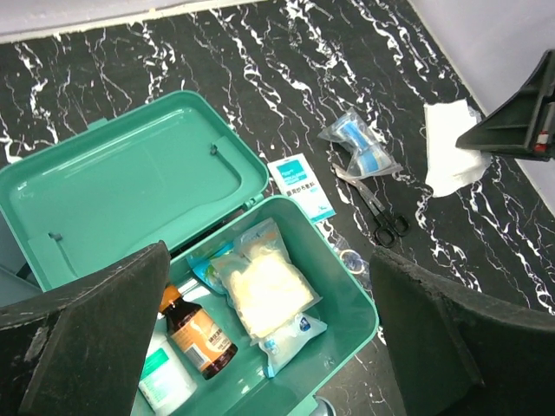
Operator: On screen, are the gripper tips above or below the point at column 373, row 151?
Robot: below
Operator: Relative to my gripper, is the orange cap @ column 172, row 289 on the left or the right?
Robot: left
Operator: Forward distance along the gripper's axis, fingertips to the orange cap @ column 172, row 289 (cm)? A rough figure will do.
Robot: 8 cm
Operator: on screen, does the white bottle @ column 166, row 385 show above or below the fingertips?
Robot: below
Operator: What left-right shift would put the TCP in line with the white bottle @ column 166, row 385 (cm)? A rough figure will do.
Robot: left 10 cm
